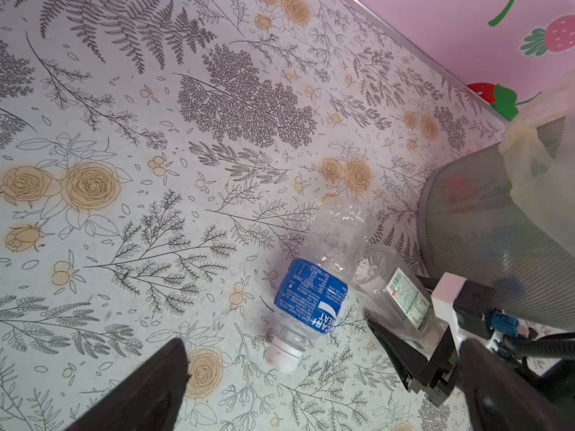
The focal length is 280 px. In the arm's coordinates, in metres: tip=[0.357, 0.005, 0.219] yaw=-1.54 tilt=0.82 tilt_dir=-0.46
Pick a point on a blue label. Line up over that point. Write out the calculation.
Blue label: at (310, 294)
Spot straight below the gripper: (225, 298)
Gap right in the image ≈ 0.066 m
Gap up in the image ≈ 0.004 m
Image right, in the arm's axes = (cos(yaw), sin(yaw)) = (cos(-1.54), sin(-1.54)) = (0.031, -1.000)
Image up, in the arm's axes = (-sin(yaw), cos(yaw)) = (1.000, 0.031)
Move = gap right × image right + gap up × image up = 0.066 × (0.031, -1.000) + 0.004 × (1.000, 0.031) = (0.006, -0.066) m
Goal = tip + move = (0.357, 0.005) + (0.006, -0.066) = (0.363, -0.061) m
Distance to move = √(0.006² + (-0.066)²) = 0.066 m
Lined up already (within 0.02 m)? 0.066 ≥ 0.02, so no
